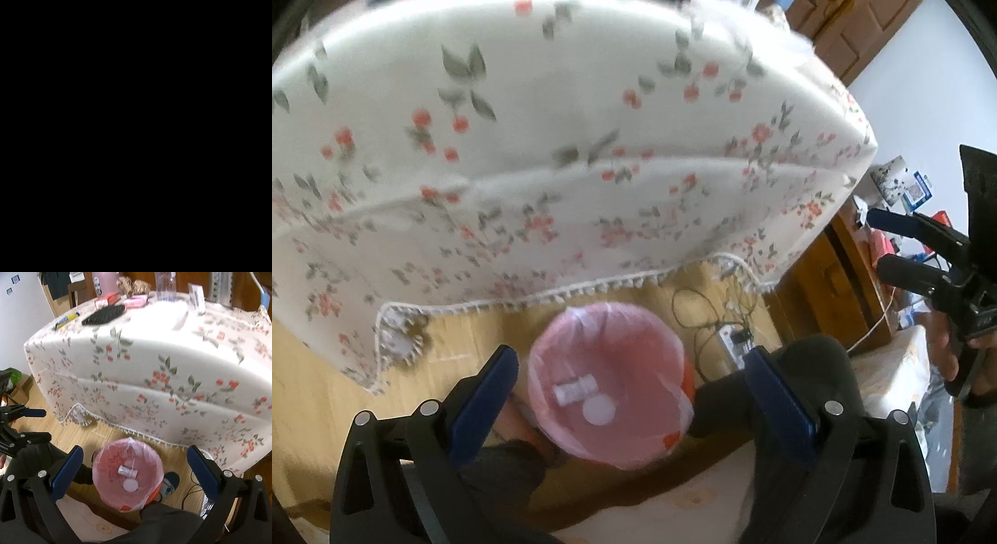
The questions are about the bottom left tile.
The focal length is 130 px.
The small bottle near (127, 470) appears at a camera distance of 0.69 m.
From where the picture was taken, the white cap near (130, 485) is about 0.66 m away.
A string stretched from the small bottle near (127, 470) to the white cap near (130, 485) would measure 0.10 m.
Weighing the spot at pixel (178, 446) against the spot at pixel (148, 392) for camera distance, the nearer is the spot at pixel (148, 392).
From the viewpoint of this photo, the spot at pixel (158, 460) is 0.49 m away.
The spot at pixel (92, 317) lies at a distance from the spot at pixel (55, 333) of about 0.13 m.
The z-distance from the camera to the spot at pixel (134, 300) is 0.22 m.
